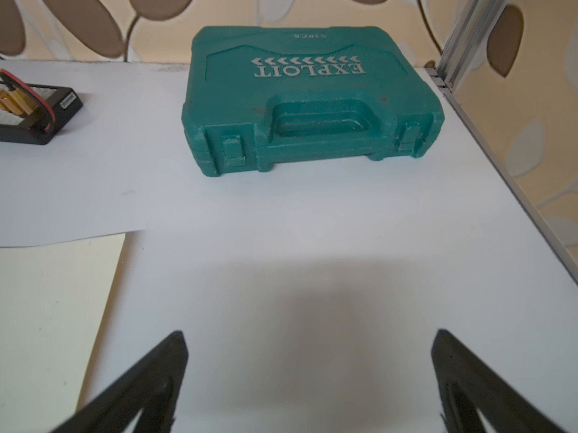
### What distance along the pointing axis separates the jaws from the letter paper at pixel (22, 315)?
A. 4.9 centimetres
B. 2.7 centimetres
A. 4.9 centimetres

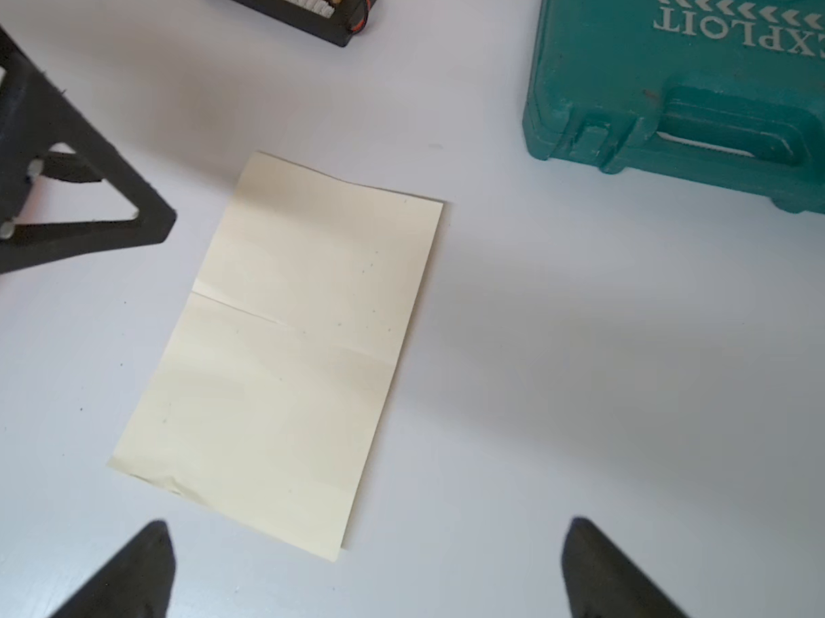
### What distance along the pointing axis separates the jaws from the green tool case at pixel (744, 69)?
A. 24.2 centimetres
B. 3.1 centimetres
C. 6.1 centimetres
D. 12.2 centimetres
A. 24.2 centimetres

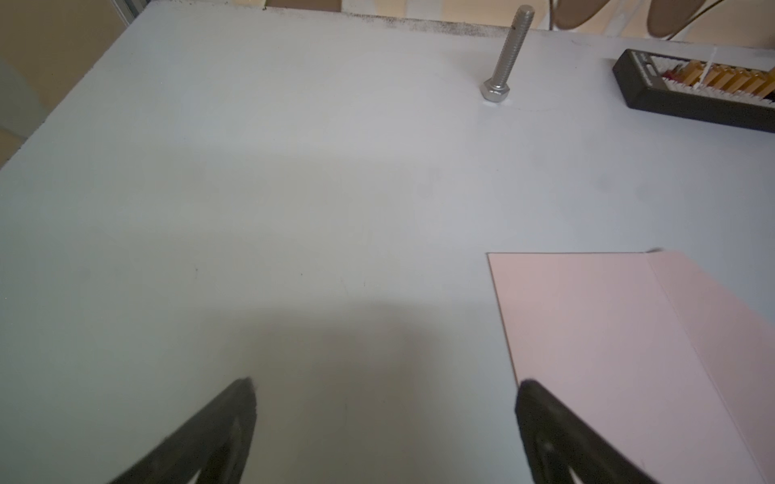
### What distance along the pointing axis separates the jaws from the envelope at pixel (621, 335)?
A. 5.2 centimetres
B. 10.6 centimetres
A. 5.2 centimetres

